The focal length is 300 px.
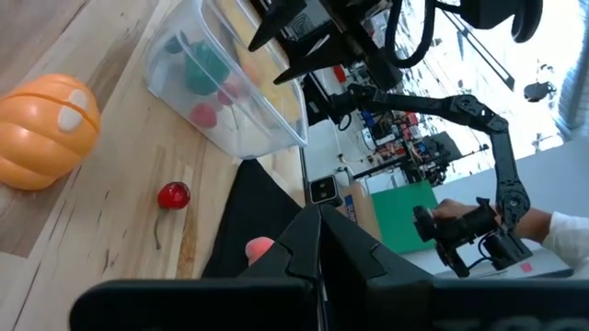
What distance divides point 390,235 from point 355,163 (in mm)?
1116

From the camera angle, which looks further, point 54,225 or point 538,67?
point 538,67

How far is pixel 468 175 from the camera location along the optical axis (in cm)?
297.9

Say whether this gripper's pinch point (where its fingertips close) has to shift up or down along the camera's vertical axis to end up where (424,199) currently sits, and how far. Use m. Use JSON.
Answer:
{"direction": "down", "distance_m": 0.287}

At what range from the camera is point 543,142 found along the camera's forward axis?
284.0 cm

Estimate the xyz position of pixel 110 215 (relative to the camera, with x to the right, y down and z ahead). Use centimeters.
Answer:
(-11.9, 3.0, 18.9)

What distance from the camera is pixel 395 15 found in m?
0.228

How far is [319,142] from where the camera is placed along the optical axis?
354.0 cm

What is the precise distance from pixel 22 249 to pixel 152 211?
0.079 metres

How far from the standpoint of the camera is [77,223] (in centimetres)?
17.0

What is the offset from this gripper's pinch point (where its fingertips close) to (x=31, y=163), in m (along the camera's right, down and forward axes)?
(-0.140, -0.021, 0.035)

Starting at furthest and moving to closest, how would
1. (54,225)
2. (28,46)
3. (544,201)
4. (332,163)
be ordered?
(332,163), (544,201), (28,46), (54,225)

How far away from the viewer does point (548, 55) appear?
2629mm

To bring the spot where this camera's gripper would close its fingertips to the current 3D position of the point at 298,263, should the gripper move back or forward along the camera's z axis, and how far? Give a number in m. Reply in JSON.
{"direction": "back", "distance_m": 0.047}

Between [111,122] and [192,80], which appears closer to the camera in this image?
[111,122]

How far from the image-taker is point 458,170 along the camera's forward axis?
10.139 feet

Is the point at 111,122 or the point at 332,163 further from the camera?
the point at 332,163

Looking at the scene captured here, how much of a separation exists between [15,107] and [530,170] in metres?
3.383

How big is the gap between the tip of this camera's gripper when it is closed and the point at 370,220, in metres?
3.042

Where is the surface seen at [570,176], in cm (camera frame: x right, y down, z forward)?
(231.7, 6.7, 249.5)

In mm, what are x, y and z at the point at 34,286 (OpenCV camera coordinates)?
(-126, 57, 142)

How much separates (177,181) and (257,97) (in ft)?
0.322

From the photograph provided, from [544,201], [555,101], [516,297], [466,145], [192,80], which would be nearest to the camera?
[516,297]

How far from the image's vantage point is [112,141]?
0.692 ft

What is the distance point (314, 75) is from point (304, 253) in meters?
0.806

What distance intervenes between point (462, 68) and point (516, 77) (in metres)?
0.609

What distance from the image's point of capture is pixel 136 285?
3.3cm
